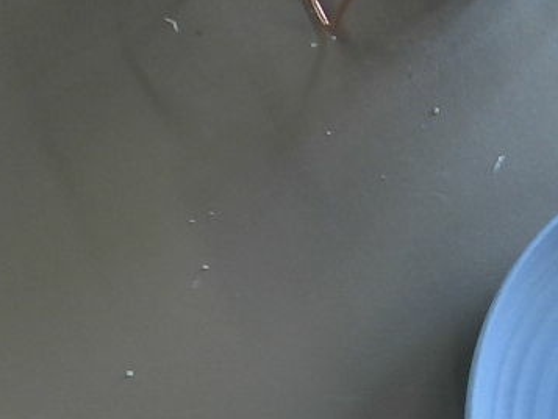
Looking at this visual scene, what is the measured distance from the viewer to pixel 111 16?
0.31m

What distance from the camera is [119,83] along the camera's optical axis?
11.86 inches

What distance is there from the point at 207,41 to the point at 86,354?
0.14 meters

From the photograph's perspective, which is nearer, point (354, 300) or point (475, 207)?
point (354, 300)

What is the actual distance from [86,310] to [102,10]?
12.9cm

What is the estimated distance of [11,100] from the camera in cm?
29.1

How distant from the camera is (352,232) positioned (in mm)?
299

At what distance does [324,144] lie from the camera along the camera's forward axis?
30.9 centimetres

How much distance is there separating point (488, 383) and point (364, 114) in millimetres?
122

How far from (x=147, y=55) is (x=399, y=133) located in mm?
112

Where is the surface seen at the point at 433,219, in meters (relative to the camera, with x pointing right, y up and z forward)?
(0.064, -0.004, 0.307)

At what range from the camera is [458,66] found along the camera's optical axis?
0.33 m

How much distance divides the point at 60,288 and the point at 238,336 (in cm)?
7.1

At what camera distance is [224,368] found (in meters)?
0.27

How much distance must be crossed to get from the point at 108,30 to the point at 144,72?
24 mm

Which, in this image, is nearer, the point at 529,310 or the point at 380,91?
the point at 529,310

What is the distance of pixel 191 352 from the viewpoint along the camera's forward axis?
273mm

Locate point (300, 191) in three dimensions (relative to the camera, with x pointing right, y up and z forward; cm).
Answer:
(0.9, 0.7, 30.0)

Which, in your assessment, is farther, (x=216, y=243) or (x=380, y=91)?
(x=380, y=91)

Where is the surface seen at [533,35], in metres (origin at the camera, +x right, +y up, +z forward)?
(0.116, 0.079, 0.343)

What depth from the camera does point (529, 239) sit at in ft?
1.03
